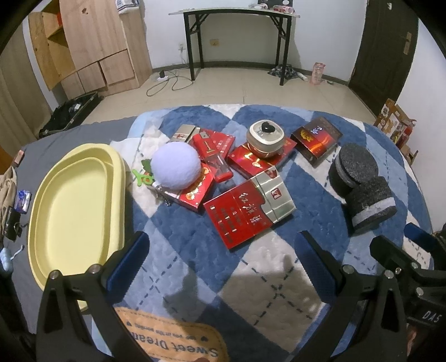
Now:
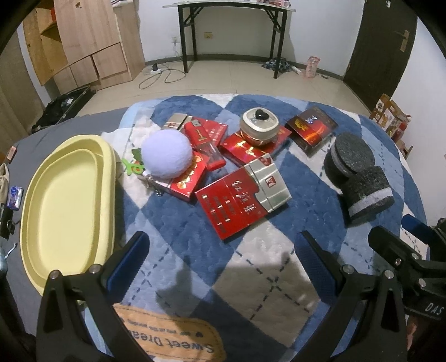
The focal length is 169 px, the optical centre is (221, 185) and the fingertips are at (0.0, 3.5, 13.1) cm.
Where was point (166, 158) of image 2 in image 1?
[175, 170]
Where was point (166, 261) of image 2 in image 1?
[174, 268]
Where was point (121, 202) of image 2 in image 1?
[130, 210]
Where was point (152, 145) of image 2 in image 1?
[162, 158]
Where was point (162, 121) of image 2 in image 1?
[170, 132]
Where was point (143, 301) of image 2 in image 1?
[151, 306]
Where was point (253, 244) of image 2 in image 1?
[259, 253]
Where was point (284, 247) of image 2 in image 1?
[288, 256]
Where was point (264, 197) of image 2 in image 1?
[270, 208]
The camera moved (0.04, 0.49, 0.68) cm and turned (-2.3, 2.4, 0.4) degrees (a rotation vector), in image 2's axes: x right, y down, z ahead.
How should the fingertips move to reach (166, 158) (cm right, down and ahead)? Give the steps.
Match in image 1: (175, 170)
Lens distortion: small
With the camera's turn undone = (175, 170) rotated by (2.3, -2.4, -0.4) degrees = (167, 163)
Shift in y = 163 − 158 = 5 px, too small to triangulate
Depth ≈ 16.1 cm
Right of the camera ≈ -5.5 cm
Down from the camera ≈ -2.6 cm
From the fingertips = (right, down, depth) − fingertips = (-5.5, -2.6, 16.1) − (0.0, 3.5, 13.1) = (-5.5, -6.1, 3.0) cm
If I closed now, would that point be between the fingertips? no
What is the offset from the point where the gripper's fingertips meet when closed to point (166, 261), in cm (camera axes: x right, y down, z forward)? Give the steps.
Match in image 1: (174, 268)
Lens distortion: too large to triangulate
Depth ≈ 16.2 cm
Right of the camera ≈ -5.9 cm
Down from the camera ≈ 8.2 cm
From the fingertips = (right, down, depth) − fingertips = (-5.9, 8.2, 16.2) − (0.0, 3.5, 13.1) = (-5.9, 4.7, 3.1) cm
If I closed now, would that point be between the fingertips? no
